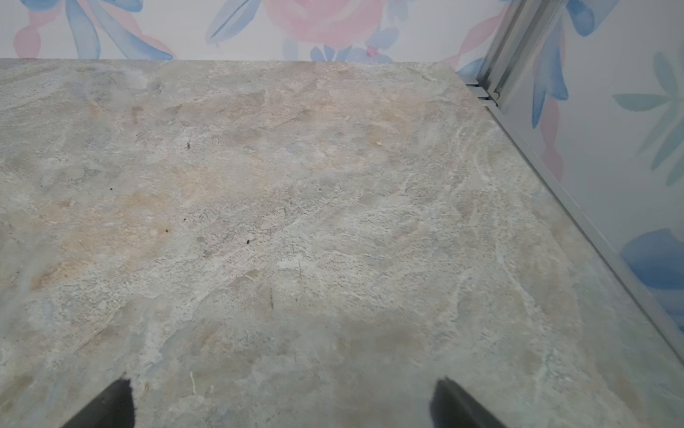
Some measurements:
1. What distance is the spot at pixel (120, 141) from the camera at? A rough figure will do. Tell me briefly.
Somewhere near 0.26 metres.
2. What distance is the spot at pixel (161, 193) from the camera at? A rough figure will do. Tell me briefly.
Somewhere near 0.23 metres.
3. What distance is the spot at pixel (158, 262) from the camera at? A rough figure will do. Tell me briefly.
Somewhere near 0.19 metres.
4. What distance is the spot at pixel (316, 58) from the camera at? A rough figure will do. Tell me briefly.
Somewhere near 0.41 metres.
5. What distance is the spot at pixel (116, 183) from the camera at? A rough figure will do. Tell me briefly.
Somewhere near 0.23 metres.
